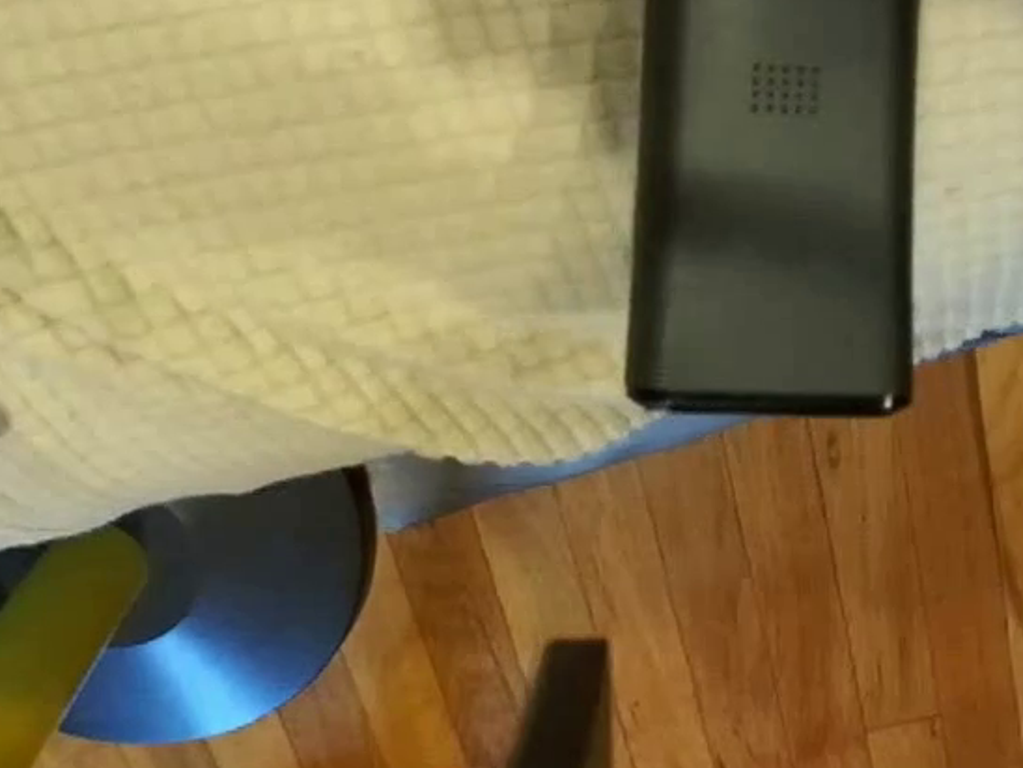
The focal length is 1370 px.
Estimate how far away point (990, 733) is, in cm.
112.2
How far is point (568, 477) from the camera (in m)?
0.963
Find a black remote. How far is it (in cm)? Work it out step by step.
Position in the image: (779, 152)
Opposite edges: (639, 138), (913, 144)
Size in the image = sqrt((913 - 639)**2 + (144 - 138)**2) = 274 px
Physical size ~ 4.8 cm
Depth = focal length * physical size / size in the image = 1370 * 4.8 / 274 = 24.0 cm
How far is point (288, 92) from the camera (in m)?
0.252
